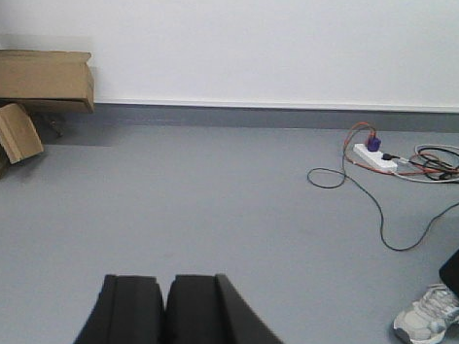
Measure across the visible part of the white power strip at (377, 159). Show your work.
Actual size ≈ 20.7 cm
Opposite edges: (353, 147), (396, 169)
Size in pixels = √((396 - 353)² + (169 - 147)²) = 48 px
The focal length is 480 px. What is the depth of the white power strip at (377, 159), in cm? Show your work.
Distance = focal length × actual size / size in pixels = 480 × 20.7 / 48 = 207.0 cm
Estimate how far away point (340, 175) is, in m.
1.99
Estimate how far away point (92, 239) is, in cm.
160.2
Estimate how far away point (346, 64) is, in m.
2.18
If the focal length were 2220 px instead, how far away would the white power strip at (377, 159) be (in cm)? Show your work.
Distance = focal length × actual size / size in pixels = 2220 × 20.7 / 48 = 957.4 cm
